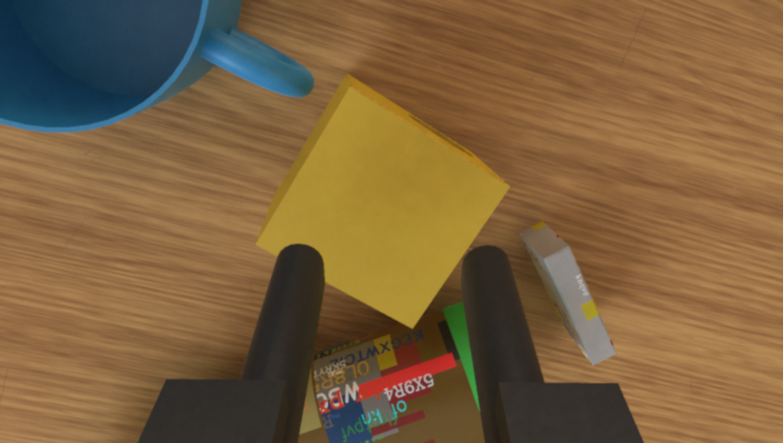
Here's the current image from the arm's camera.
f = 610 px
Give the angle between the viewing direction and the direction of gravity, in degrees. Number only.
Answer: 18
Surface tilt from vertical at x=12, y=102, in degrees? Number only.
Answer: 0
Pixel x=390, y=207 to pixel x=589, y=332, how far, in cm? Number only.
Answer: 11.4
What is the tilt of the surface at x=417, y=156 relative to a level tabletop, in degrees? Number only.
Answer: 0
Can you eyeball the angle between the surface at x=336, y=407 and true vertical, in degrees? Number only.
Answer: 46
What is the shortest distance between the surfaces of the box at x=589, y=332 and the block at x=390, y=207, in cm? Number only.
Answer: 4.1
